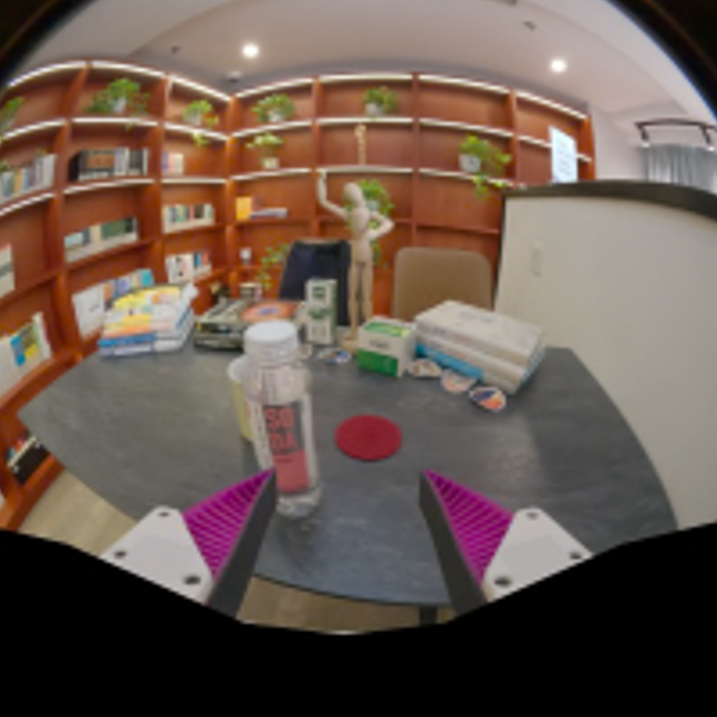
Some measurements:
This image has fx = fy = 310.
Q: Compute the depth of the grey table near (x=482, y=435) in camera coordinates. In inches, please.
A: The grey table near (x=482, y=435) sits about 15.6 in away.
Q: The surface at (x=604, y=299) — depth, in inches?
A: That's 19.7 in.
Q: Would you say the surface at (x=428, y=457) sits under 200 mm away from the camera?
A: no
